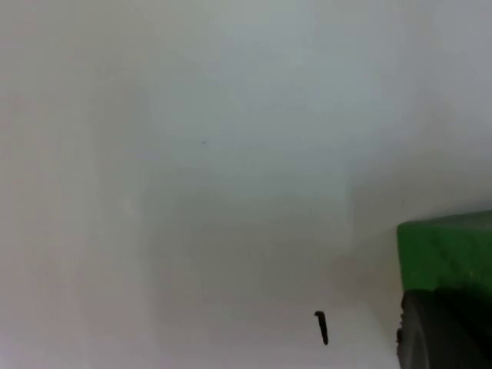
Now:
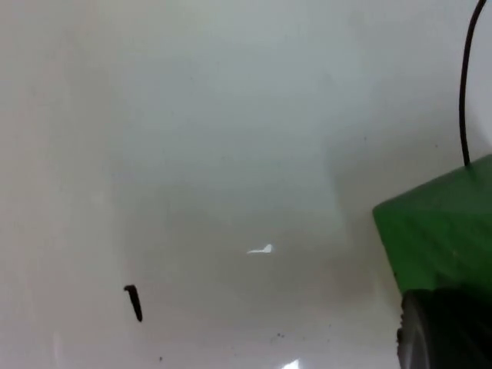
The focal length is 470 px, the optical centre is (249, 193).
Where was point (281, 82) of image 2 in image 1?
[448, 132]
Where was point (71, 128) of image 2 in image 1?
[271, 167]
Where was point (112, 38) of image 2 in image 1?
[308, 88]
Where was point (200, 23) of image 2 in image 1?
[381, 77]
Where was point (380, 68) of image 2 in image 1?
out of view
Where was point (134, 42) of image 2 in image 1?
[325, 93]
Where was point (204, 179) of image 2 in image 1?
[376, 217]
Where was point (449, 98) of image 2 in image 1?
out of view
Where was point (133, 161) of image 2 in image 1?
[318, 198]
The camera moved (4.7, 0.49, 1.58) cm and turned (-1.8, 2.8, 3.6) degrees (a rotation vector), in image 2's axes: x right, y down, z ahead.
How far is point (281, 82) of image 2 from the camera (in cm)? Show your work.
In image 1: (448, 132)
Lens distortion: small
Corrected for the turn = (448, 132) rotated by (1.8, -2.8, -3.6) degrees = (418, 107)
Parallax in x = 418 − 281 = 137 px
Pixels from centre = 418 − 249 = 169 px
Depth = (focal length × move right − pixels from centre × move ahead) ÷ parallax = (470 × 4.7 − 169 × 1.58) ÷ 137 = (2209 − 267.02) ÷ 137 = 1941.98 ÷ 137 = 14.2 cm
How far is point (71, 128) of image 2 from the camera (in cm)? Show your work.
In image 1: (271, 167)
Lens distortion: small
Corrected for the turn = (271, 167) rotated by (1.8, -2.8, -3.6) degrees = (246, 152)
Parallax in x = 246 − 71 = 175 px
Pixels from centre = 246 − 249 = -3 px
Depth = (focal length × move right − pixels from centre × move ahead) ÷ parallax = (470 × 4.7 − (-3) × 1.58) ÷ 175 = (2209 − (-4.74)) ÷ 175 = 2213.74 ÷ 175 = 12.6 cm
